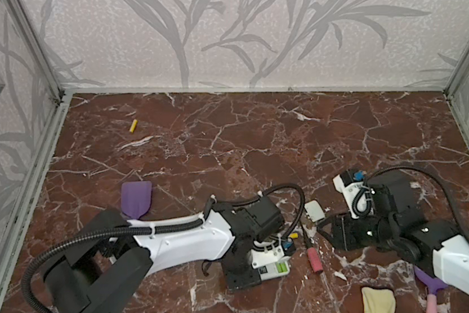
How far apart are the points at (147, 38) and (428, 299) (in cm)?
92.6
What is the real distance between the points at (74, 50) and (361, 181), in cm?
86.2
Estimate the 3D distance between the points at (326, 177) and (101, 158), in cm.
59.1
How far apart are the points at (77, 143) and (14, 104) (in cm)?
18.6
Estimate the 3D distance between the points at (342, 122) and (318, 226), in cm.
41.5
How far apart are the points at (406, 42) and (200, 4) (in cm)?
58.9
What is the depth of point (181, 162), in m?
1.090
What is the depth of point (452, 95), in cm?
127.0
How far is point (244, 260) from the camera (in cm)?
75.4
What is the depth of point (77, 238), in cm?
45.5
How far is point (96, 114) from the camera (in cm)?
119.1
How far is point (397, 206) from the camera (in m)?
0.668
